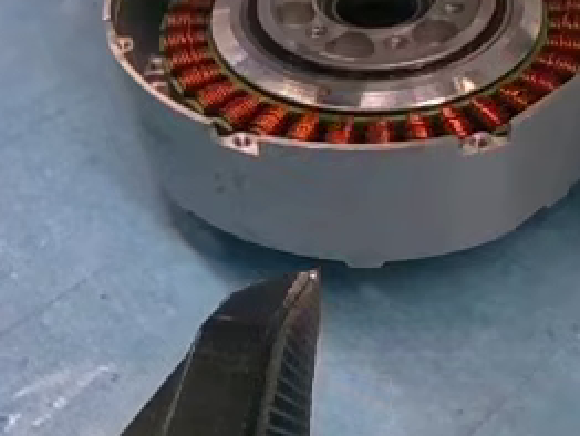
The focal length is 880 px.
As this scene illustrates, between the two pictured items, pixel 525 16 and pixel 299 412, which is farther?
pixel 525 16

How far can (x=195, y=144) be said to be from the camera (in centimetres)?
13.9

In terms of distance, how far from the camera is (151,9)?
0.554ft

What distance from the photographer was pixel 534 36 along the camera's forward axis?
5.90 inches

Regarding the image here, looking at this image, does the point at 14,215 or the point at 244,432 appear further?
the point at 14,215

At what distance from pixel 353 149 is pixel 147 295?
53 millimetres

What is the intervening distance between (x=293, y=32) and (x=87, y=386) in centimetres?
7.0

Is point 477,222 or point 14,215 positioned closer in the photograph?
point 477,222

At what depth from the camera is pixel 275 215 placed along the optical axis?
14.0cm

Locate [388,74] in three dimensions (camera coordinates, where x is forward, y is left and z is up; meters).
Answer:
(0.146, -0.017, 0.024)

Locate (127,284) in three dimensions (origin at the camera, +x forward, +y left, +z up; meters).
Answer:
(0.161, 0.029, -0.012)

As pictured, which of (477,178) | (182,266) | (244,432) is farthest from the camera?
(182,266)

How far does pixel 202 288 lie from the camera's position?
15.7 centimetres

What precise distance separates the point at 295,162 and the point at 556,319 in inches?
2.09

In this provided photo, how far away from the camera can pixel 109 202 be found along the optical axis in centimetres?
17.7

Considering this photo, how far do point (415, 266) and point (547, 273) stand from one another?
0.94 inches

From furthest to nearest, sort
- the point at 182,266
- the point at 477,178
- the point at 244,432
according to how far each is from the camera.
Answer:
the point at 182,266
the point at 477,178
the point at 244,432

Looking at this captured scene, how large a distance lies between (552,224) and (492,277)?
0.056 feet

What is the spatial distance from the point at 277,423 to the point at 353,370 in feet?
0.24

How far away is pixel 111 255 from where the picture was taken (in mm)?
166

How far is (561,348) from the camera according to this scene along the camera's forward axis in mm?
140

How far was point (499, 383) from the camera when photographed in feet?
0.45

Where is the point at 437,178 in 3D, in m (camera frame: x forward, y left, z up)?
(0.127, -0.022, 0.006)
